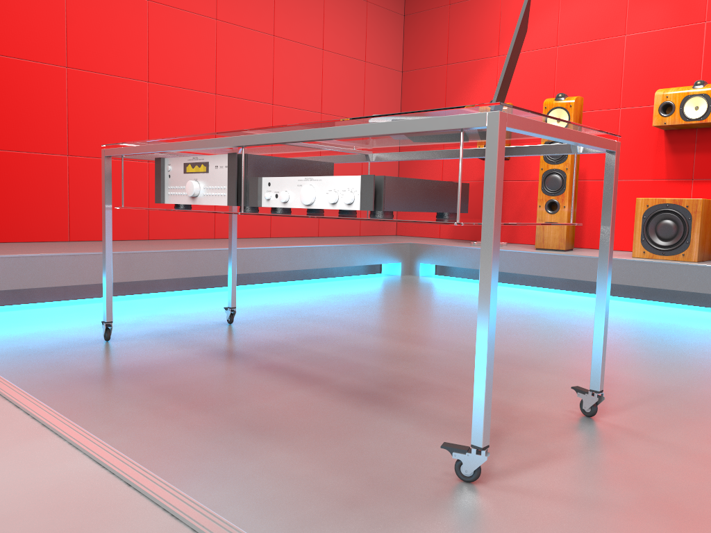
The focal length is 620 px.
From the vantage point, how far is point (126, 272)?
10.0ft

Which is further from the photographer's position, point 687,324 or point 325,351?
point 687,324

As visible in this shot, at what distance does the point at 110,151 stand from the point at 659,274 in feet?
9.57

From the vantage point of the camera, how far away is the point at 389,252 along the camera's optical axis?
177 inches

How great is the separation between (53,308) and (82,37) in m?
1.72

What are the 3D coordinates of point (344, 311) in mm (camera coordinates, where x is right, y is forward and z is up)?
(-55, 2982, -217)

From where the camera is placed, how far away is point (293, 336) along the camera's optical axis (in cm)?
238

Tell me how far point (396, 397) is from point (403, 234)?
4.15 m

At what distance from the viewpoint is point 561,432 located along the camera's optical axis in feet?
4.67

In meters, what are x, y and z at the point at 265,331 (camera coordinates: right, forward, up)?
(-0.36, 2.45, -0.26)

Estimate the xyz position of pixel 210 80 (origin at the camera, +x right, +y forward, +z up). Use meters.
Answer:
(-0.99, 4.21, 1.27)

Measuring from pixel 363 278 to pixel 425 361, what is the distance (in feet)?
7.70

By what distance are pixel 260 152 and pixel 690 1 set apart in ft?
11.0

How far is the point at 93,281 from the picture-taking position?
294 centimetres

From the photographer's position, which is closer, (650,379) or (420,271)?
(650,379)

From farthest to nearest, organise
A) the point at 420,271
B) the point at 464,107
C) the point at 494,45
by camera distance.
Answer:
the point at 494,45, the point at 420,271, the point at 464,107

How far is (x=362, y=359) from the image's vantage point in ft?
6.72

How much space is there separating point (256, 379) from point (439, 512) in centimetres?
86

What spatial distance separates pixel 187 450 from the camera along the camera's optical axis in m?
1.25

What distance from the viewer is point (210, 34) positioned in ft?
13.7

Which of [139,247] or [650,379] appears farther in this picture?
[139,247]

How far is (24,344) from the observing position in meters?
2.11

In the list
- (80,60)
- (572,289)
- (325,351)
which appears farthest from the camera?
(572,289)
